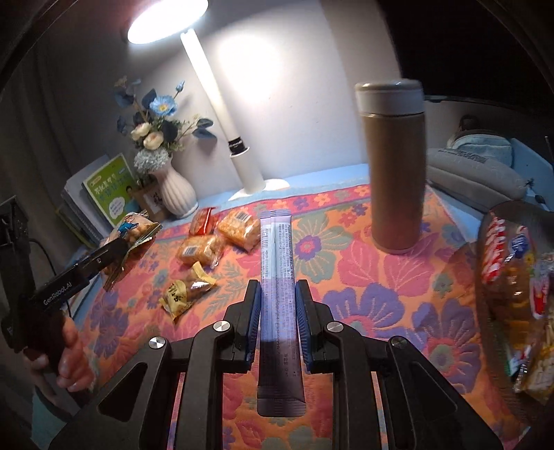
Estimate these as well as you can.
Can you tell how much farther the camera is from point (321, 163) than from point (210, 356)?
(A) 0.43m
(B) 0.21m
=> (A) 0.43m
For this image, determine the depth of point (186, 335).
(A) 0.38m
(B) 0.88m
(C) 0.58m
(D) 0.25m
=> (D) 0.25m
What is the depth value of point (181, 326)?
(A) 0.12m
(B) 0.26m
=> (B) 0.26m
Along the viewing direction, how far away is point (191, 212)?
(A) 0.30m
(B) 0.16m
(C) 0.57m
=> (C) 0.57m
Please compare point (321, 102) and point (168, 347) and say which is nearer to the camera.
(A) point (321, 102)
(B) point (168, 347)
=> (B) point (168, 347)
Between point (191, 212) and point (321, 163), what's the distance?
(A) 0.10m
(B) 0.19m
(C) 0.05m
(D) 0.37m
=> (D) 0.37m
